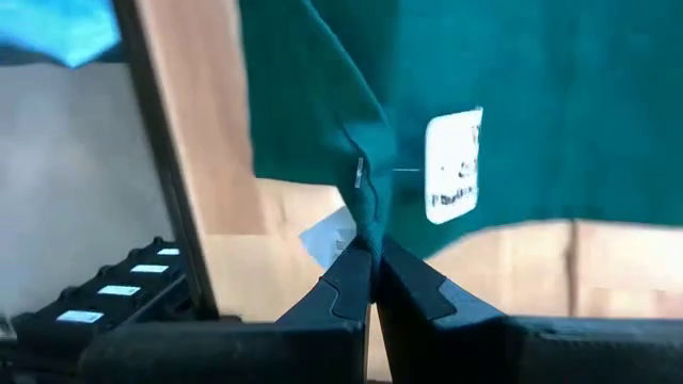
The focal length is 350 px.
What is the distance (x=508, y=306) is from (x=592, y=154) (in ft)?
0.293

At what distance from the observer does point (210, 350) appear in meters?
0.033

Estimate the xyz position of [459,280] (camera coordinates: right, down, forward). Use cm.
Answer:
(6.5, 4.8, 19.0)

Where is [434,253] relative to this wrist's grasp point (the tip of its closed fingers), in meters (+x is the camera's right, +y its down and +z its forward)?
(0.039, 0.014, 0.076)

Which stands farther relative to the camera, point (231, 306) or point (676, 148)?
point (231, 306)

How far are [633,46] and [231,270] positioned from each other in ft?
0.779

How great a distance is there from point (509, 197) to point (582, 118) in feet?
0.153

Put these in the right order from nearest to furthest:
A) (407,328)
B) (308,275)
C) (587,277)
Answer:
(407,328), (587,277), (308,275)

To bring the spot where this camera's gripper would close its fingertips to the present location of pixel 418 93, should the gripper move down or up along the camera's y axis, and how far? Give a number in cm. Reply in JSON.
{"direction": "up", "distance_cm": 6.3}

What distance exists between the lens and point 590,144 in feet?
0.511

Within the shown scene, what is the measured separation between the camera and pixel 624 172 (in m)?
0.156

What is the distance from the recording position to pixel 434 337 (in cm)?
5.6

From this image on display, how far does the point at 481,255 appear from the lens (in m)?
0.183

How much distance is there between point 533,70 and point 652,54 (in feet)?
0.145

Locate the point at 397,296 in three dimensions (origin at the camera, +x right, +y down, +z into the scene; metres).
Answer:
(0.012, 0.023, 0.076)

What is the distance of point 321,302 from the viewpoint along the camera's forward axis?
0.063m

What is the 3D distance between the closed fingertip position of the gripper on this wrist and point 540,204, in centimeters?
10.6

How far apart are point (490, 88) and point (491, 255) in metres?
0.086

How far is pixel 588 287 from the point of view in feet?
0.575

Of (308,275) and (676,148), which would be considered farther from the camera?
(308,275)

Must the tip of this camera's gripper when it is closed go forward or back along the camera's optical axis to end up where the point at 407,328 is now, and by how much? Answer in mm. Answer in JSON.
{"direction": "back", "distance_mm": 39}

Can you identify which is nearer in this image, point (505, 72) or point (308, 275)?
point (505, 72)

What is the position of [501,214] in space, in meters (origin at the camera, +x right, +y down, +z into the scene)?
(0.080, 0.011, 0.174)

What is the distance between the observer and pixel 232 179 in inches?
8.05

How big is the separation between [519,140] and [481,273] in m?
0.073

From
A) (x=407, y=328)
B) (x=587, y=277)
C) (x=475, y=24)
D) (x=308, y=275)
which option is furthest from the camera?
(x=308, y=275)

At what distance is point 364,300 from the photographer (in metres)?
0.065
